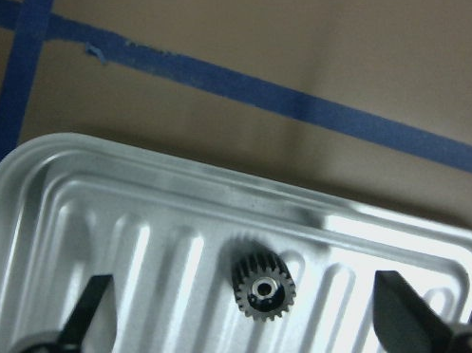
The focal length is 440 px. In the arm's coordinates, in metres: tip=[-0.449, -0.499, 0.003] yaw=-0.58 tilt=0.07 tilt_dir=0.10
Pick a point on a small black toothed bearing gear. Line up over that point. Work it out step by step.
Small black toothed bearing gear: pixel (262, 282)
Spot straight below the gripper: (241, 284)
Error right in the image: about 0.007 m
Error up in the image: about 0.002 m
Image right, in the arm's axes = (cos(yaw), sin(yaw)) = (cos(-0.58), sin(-0.58)) = (0.836, -0.548)
Image up, in the arm's axes = (-sin(yaw), cos(yaw)) = (0.548, 0.836)
Move = error right * image right + error up * image up = 0.007 * (0.836, -0.548) + 0.002 * (0.548, 0.836) = (0.007, -0.002) m
Target = tip + move = (-0.449, -0.499) + (0.007, -0.002) = (-0.442, -0.501) m
Length of the move = sqrt(0.007^2 + (-0.002)^2) = 0.007 m
Lined up to begin with (within 0.02 m)? 0.007 < 0.02, so yes
